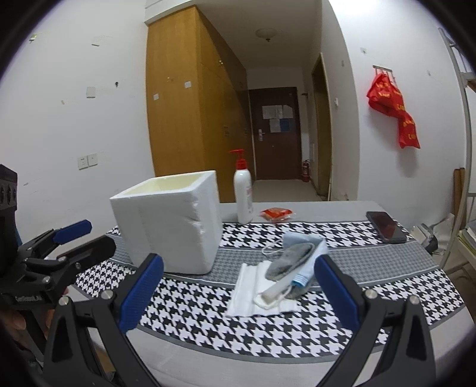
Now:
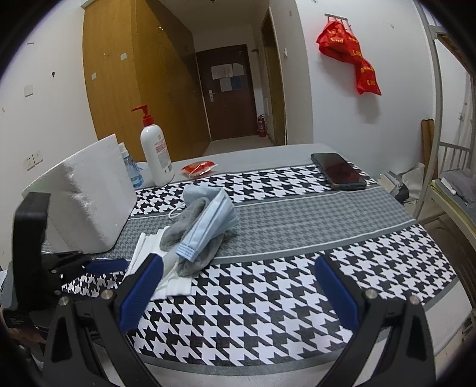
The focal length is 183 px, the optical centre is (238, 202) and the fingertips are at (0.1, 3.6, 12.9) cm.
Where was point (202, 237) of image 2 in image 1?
[312, 271]
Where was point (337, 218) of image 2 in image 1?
[387, 263]
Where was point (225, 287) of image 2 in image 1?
[321, 306]
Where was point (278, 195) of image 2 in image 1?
[346, 244]
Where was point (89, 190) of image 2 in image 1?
[204, 219]
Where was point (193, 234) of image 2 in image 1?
[307, 268]
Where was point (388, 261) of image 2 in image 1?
[418, 292]
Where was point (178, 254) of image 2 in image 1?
[295, 282]
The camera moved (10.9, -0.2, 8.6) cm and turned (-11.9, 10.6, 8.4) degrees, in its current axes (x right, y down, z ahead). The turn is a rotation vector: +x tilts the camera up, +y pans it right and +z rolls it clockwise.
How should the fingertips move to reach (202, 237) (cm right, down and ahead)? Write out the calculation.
Same point in image 1: (312, 271)
Lens distortion: too large to triangulate
Depth by eye: about 18.5 cm
Right of the camera = (x - centre x) * depth / focal length = (202 - 238) * 18.5 / 183 = -3.6 cm
Down from the camera = (y - centre y) * depth / focal length = (237 - 202) * 18.5 / 183 = 3.5 cm
From the fingertips = (right, down, depth) - fingertips = (-3.6, 3.5, 18.5) - (0.1, 3.6, 12.9) = (-3.7, -0.1, 5.6) cm
Would the fingertips close on that exact spot? no
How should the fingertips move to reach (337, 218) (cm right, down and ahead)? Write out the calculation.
Same point in image 1: (387, 263)
Lens distortion: too large to triangulate
Depth by eye: about 23.3 cm
Right of the camera: about 14.1 cm
Down from the camera: about 2.2 cm
From the fingertips = (right, down, depth) - fingertips = (14.1, 2.2, 23.3) - (0.1, 3.6, 12.9) = (14.0, -1.4, 10.4) cm
Would the fingertips close on that exact spot? no
